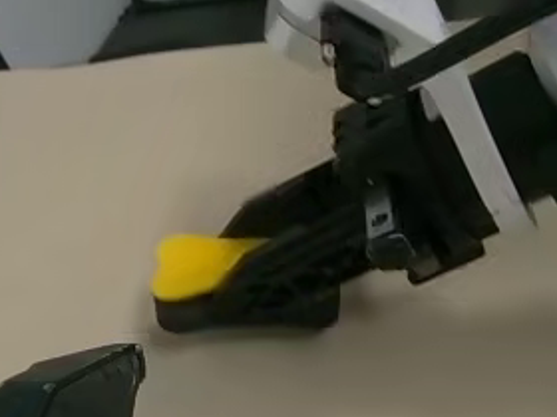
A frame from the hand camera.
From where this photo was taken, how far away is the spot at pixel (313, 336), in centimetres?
30.1

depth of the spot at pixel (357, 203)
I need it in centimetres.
25.2

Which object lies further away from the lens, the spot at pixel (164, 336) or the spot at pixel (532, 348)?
spot at pixel (164, 336)

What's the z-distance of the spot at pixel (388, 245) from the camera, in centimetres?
23.3

